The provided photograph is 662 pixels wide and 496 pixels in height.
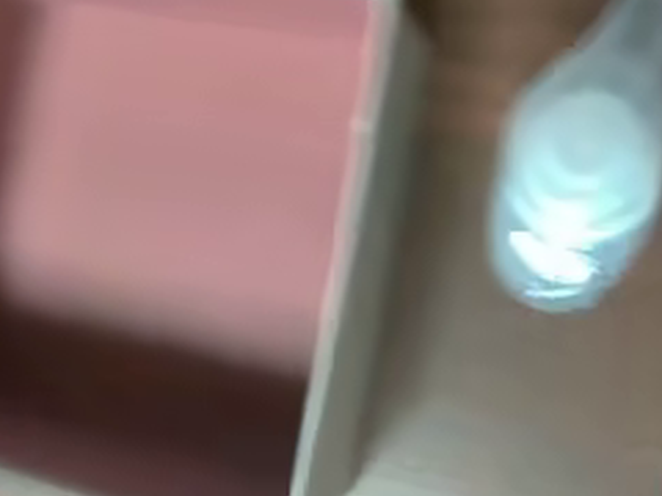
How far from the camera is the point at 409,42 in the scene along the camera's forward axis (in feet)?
1.06

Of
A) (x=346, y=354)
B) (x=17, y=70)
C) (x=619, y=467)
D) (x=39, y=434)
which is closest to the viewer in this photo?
(x=346, y=354)

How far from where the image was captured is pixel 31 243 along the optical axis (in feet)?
1.34

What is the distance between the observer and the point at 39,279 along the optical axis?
0.41 m

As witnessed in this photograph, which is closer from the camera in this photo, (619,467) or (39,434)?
(619,467)

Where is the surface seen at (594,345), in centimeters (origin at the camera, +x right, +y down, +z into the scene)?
(10.2, 3.8, 35.1)

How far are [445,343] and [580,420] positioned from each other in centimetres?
6.0

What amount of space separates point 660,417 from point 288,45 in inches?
8.32

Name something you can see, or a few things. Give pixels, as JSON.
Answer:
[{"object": "small clear plastic bottle", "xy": [583, 172]}]

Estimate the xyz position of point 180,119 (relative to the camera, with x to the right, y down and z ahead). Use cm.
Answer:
(-6.6, -5.7, 39.3)

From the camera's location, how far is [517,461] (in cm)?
35.8

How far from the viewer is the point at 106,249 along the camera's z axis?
401mm

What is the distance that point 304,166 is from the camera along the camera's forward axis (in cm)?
37.7

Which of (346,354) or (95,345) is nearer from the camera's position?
(346,354)

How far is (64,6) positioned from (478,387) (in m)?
0.25

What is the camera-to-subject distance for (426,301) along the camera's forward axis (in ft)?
1.20

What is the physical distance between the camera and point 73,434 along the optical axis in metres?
0.39

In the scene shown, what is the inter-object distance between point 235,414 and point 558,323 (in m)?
0.14
